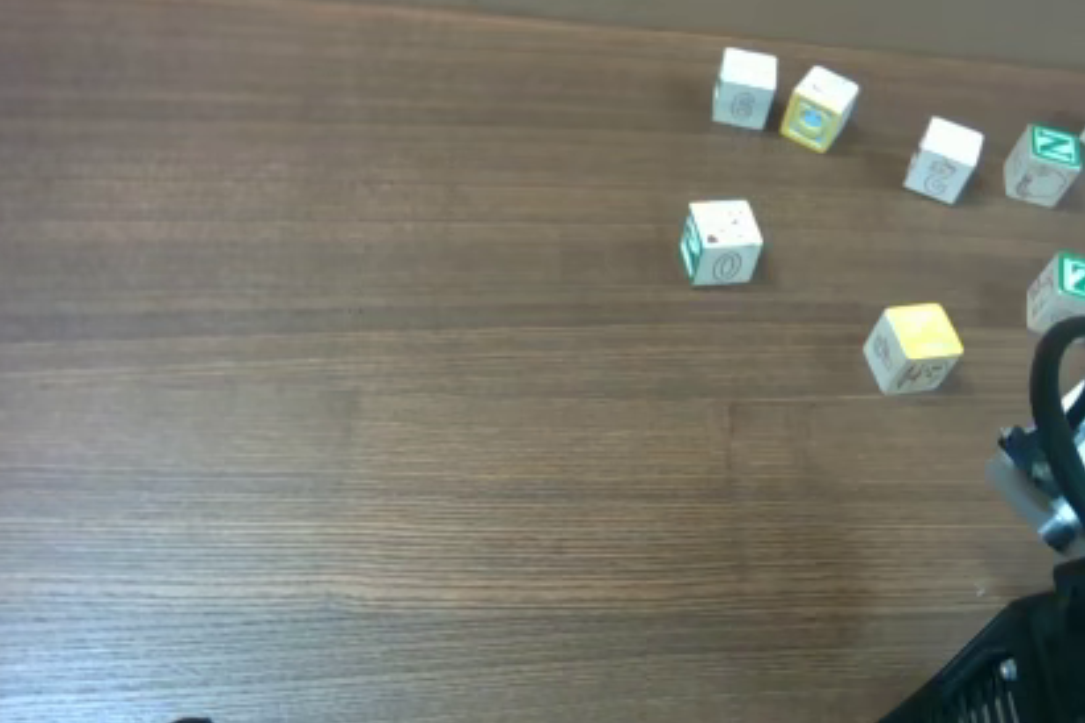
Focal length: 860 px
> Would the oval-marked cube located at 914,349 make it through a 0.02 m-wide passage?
no
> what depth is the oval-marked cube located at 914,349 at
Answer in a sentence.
Looking through the camera, the oval-marked cube located at 914,349 is about 39.0 cm away.
